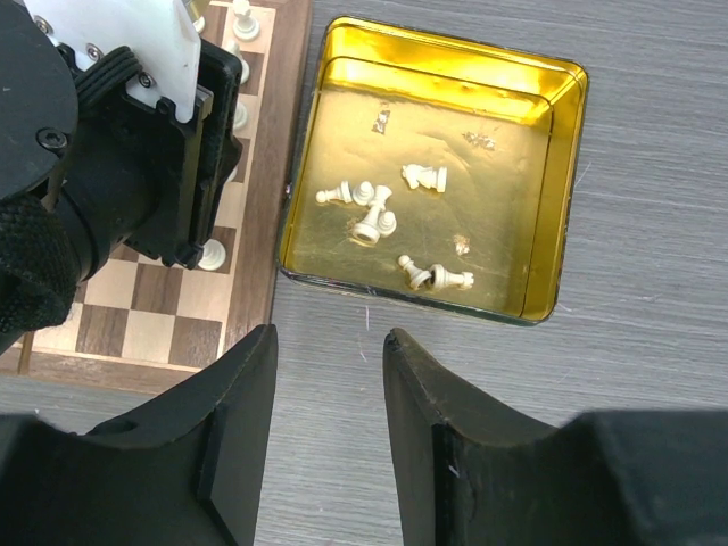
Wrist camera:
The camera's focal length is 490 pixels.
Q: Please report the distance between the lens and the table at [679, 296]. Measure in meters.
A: about 0.362 meters
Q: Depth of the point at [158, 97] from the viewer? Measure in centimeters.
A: about 16.4 centimeters
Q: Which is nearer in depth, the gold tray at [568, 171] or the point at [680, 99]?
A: the gold tray at [568, 171]
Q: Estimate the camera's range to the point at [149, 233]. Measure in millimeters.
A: about 210 millimeters
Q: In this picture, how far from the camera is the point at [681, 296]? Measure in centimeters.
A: about 36.2 centimeters
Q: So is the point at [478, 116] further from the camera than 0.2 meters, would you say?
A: yes
